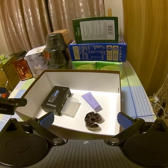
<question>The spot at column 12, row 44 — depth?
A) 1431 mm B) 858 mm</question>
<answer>A</answer>
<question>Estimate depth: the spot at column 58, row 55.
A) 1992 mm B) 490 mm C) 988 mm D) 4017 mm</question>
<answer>B</answer>
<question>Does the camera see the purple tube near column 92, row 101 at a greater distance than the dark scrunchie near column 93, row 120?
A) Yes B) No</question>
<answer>A</answer>
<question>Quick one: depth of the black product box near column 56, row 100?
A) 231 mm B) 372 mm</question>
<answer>B</answer>
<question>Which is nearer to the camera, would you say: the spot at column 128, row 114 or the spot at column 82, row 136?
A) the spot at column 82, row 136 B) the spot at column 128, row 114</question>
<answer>A</answer>
